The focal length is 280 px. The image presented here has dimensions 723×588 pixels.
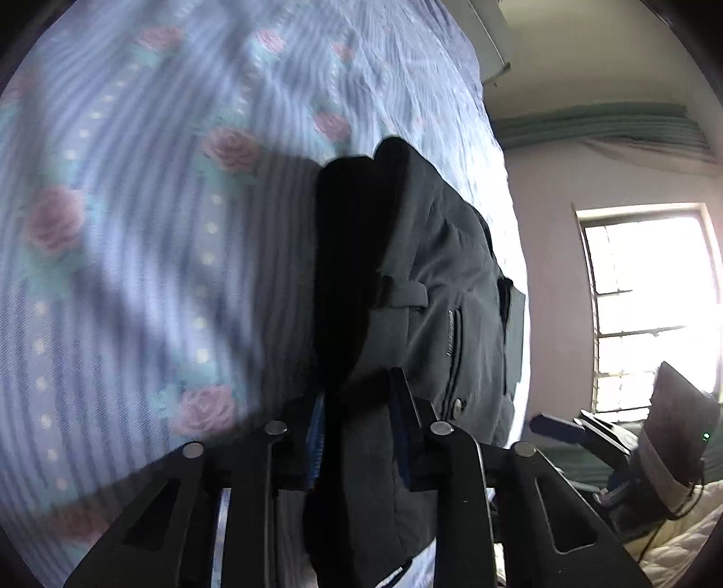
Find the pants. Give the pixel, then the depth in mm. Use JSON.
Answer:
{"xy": [434, 281], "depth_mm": 151}

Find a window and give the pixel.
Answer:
(651,308)

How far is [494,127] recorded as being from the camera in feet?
5.642

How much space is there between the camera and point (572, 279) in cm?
141.6

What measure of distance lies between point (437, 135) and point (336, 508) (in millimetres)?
308

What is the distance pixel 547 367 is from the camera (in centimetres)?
145.9

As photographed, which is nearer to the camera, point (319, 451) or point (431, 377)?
point (319, 451)

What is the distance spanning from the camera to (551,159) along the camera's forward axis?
1484 millimetres

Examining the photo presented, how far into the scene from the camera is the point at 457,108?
357mm

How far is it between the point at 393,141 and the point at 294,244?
0.199 ft

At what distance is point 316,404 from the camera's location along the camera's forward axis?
3.53 inches

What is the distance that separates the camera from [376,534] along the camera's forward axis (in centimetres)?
8.9

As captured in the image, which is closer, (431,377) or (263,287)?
(263,287)

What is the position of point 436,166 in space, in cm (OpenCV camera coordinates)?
(7.0, -12.5, 22.1)

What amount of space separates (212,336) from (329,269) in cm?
5.2

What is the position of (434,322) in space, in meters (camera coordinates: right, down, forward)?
(0.041, 0.009, 0.149)

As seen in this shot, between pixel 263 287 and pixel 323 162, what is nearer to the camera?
pixel 263 287

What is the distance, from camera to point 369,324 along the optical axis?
100 mm
